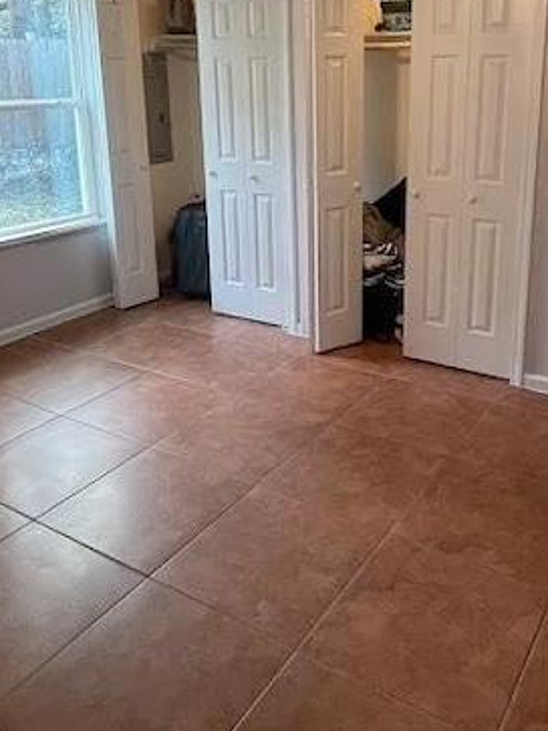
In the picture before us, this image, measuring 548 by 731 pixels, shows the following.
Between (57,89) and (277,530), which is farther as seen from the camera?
(57,89)

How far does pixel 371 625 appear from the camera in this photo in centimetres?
208

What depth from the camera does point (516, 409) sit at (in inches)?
125

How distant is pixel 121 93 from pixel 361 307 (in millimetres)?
2020

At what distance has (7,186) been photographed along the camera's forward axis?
404 cm

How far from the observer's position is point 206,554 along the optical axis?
7.88 feet

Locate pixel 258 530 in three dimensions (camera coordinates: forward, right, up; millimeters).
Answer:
(2496, -30, -529)

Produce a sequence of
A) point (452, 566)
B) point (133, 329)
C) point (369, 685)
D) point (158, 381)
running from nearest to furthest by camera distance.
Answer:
1. point (369, 685)
2. point (452, 566)
3. point (158, 381)
4. point (133, 329)

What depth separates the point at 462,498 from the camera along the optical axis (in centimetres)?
259

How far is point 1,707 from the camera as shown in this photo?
77.0 inches

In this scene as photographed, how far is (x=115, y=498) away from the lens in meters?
2.73

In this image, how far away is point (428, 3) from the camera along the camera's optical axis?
2.97 meters

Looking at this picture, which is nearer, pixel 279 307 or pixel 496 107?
pixel 496 107

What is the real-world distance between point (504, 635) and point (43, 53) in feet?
12.6

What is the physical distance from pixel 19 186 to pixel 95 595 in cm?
270

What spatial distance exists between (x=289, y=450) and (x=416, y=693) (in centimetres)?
122

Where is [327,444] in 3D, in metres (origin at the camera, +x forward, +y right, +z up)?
(2.98, 0.25, -0.30)

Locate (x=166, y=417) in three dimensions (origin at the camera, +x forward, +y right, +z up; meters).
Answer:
(3.26, -0.46, -0.19)

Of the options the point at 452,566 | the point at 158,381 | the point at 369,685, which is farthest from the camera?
the point at 158,381

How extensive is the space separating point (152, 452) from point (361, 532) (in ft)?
3.25

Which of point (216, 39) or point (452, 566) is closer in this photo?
point (452, 566)

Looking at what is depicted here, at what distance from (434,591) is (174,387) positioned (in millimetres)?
1778

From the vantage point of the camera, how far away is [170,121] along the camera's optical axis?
4.76 m
